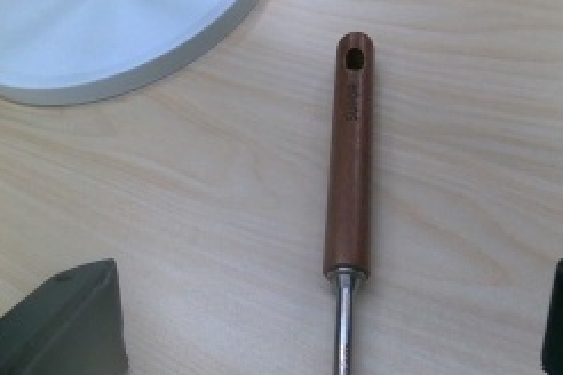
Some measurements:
- Any idea how wide the brown wooden handle is? Give it in centimeters.
- It measures about 1.5 cm.
- How much distance separates the camera from the thin metal shank at (346,277)? Give it in centimeters.
- Somewhere near 17.6 cm.
